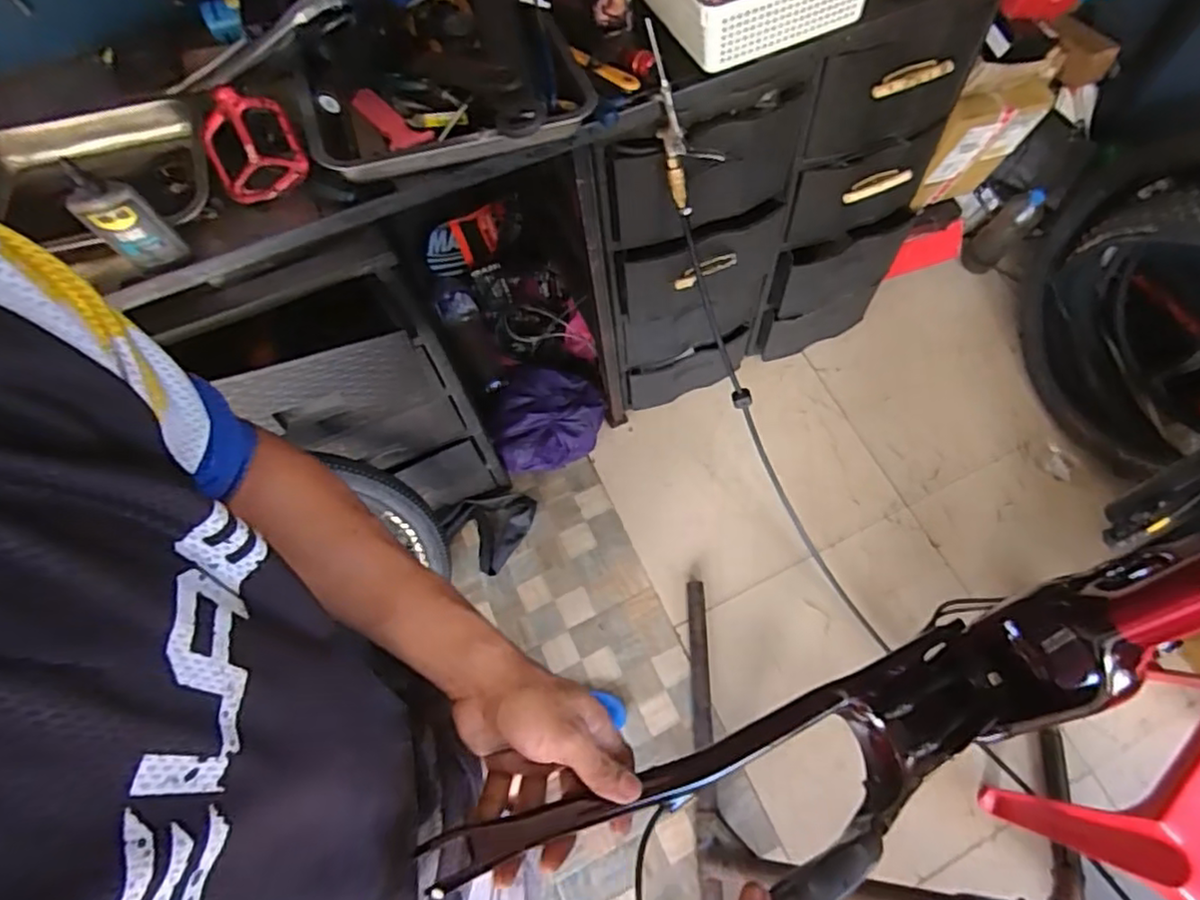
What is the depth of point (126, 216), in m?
0.63
